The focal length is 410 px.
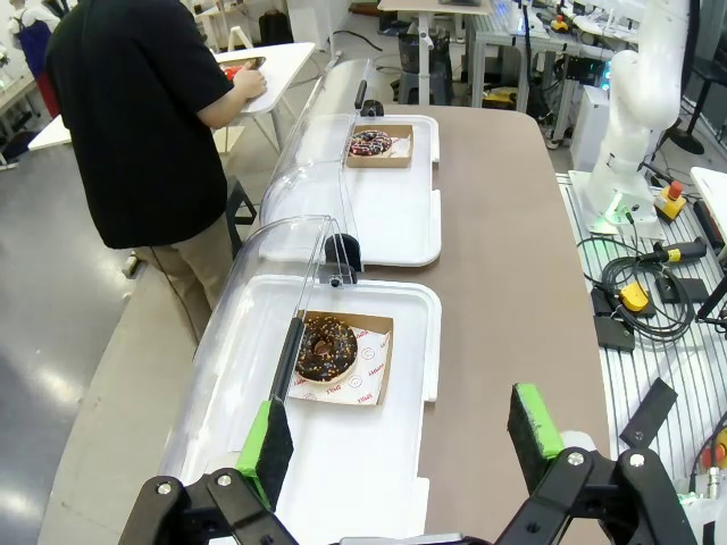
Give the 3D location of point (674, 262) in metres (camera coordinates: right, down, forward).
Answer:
(0.721, -0.036, 0.764)

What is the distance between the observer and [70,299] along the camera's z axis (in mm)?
1851

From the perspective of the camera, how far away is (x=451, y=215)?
719 millimetres

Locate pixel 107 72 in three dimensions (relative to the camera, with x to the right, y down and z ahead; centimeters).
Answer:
(-46.7, -37.7, 58.6)

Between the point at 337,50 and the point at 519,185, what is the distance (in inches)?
133.68

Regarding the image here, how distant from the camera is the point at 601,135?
1924 millimetres

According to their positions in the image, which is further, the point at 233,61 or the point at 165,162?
the point at 233,61

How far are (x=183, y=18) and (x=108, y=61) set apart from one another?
0.160 metres

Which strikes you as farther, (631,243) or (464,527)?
(631,243)

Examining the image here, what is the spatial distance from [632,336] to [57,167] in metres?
3.956

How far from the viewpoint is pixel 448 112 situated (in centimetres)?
95.3

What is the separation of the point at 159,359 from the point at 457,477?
1.520m

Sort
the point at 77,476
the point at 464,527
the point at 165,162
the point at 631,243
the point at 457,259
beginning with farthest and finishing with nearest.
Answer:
1. the point at 77,476
2. the point at 631,243
3. the point at 165,162
4. the point at 457,259
5. the point at 464,527

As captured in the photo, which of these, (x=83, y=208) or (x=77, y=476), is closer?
(x=77, y=476)

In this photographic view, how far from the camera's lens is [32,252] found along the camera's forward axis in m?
2.130

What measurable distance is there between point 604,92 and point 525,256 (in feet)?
6.392

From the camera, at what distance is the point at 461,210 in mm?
725

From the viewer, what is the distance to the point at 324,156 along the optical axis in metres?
0.584

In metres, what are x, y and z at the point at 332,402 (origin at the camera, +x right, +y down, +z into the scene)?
(-0.038, 0.156, 0.502)

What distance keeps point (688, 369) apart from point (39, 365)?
2504 millimetres

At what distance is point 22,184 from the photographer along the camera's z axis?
8.998ft

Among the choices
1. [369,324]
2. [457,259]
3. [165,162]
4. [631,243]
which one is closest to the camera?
[369,324]

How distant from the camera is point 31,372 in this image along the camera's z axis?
1.573m
